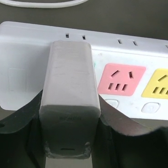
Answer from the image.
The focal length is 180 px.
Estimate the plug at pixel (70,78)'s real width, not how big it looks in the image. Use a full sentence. A grasp on the plug at pixel (70,78) requires a jaw opening of about 29 mm.
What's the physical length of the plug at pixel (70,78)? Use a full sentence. The physical length of the plug at pixel (70,78) comes to roughly 75 mm.
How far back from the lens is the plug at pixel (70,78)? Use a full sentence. The depth of the plug at pixel (70,78) is 100 mm.
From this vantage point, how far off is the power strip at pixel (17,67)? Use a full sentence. The z-distance from the camera to the power strip at pixel (17,67) is 139 mm.
